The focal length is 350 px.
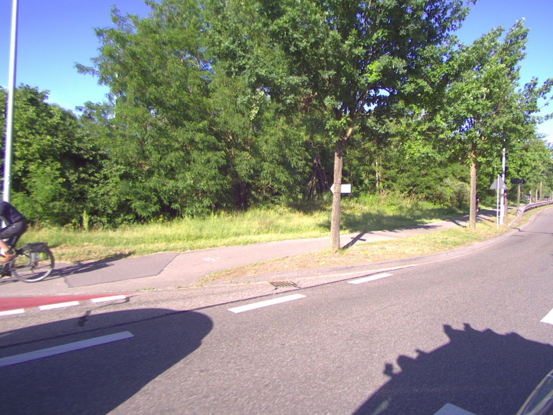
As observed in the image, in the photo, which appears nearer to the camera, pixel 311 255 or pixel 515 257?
pixel 311 255

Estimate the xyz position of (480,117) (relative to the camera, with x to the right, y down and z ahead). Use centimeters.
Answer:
(922, -389, 1559)

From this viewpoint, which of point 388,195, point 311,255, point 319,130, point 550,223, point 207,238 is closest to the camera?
point 311,255

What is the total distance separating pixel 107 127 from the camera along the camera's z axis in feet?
50.6

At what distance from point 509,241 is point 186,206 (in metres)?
13.8

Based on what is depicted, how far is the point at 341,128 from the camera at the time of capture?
874cm

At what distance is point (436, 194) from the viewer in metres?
37.3

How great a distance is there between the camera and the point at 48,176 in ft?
39.9

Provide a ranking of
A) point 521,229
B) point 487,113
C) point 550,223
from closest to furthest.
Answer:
1. point 487,113
2. point 521,229
3. point 550,223

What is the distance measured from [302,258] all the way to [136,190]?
9.21m

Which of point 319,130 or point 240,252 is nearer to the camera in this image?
point 240,252

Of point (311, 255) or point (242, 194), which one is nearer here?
point (311, 255)

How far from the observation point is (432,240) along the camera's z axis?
1202 centimetres

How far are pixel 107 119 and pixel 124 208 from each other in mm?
4135

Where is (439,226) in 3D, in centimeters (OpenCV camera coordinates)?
(848, 96, 1808)

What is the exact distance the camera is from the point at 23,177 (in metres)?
12.3

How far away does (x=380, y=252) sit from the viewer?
382 inches

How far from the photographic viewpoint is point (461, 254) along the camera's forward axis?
10.6 m

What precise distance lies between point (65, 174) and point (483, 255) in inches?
588

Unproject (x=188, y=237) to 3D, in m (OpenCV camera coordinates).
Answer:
(-3.03, 1.01, 12.03)

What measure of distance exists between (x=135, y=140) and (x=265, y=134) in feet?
19.6

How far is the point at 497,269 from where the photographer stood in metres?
8.09

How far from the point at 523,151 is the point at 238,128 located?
1911 cm
